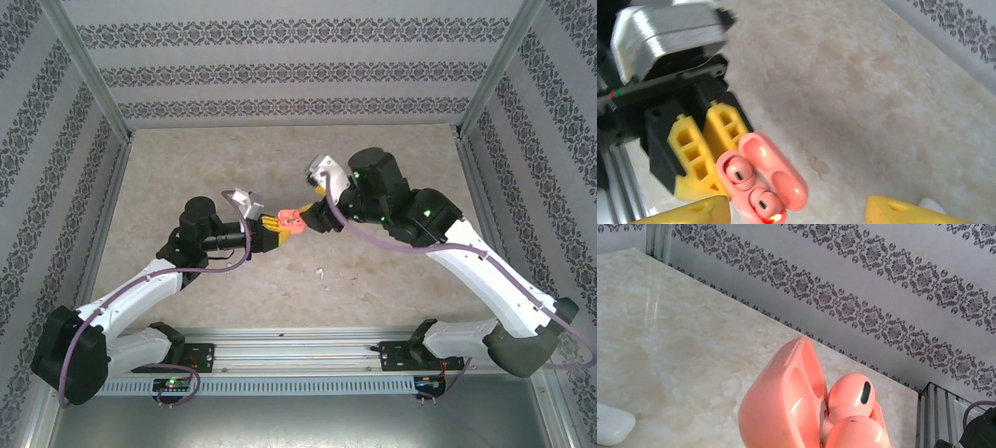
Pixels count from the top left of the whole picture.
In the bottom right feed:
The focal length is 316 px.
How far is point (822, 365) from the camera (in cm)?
62.6
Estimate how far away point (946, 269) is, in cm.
63.1
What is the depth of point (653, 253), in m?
0.739
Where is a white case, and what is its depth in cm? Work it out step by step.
Position in the image: (610, 424)
Endpoints: (605, 445), (616, 408)
Size in the image = √((616 − 605)² + (445 − 408)²) = 39 px
Physical size ≈ 4.1 cm
Distance = focal length × physical size ÷ size in the image = 316 × 4.1 ÷ 39 = 33.2 cm
